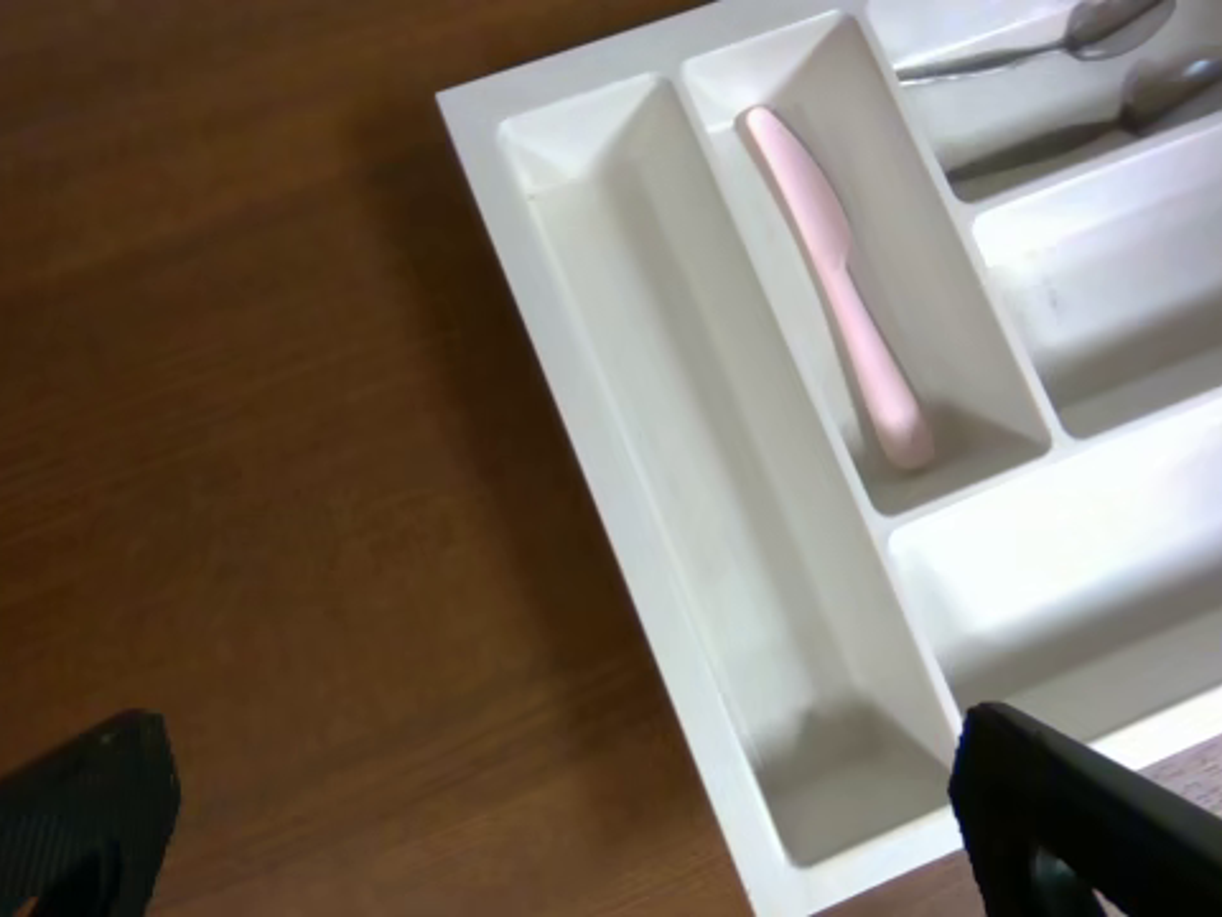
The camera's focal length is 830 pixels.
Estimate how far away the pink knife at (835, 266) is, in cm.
37.1
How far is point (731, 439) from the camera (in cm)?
35.7
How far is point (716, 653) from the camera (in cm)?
34.4
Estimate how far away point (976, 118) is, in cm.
38.3
